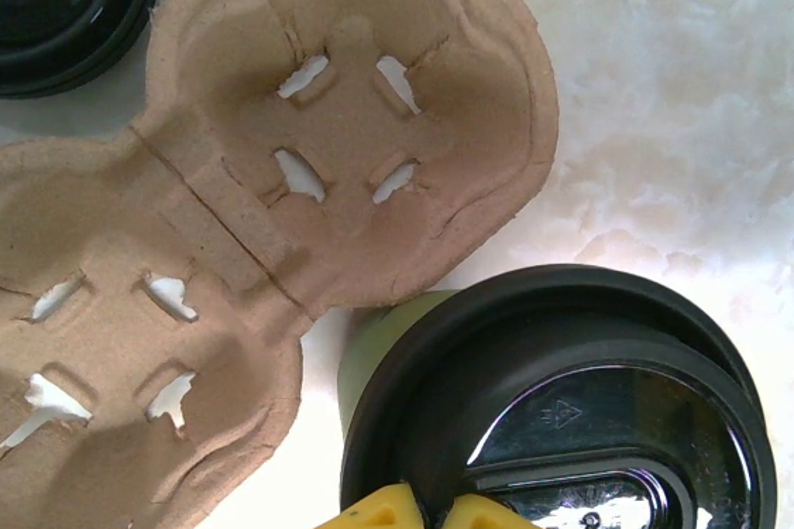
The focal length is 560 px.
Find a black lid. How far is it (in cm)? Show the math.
Pixel: (571, 394)
Endpoints: (390, 352), (774, 501)
Span in the image = √((774 - 390)² + (501 - 352)²) = 412 px
Actual span ≈ 7.7 cm
Depth = focal length · actual span / span in the image = 560 · 7.7 / 412 = 10.5 cm
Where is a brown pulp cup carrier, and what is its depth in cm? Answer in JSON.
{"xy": [186, 199], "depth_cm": 14.6}
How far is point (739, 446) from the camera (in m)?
0.101
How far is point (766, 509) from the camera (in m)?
0.104
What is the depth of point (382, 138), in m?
0.201
